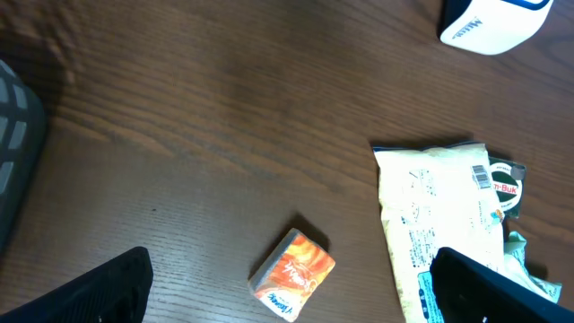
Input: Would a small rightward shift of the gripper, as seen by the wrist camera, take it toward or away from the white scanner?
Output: toward
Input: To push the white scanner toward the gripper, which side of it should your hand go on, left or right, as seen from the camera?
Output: right
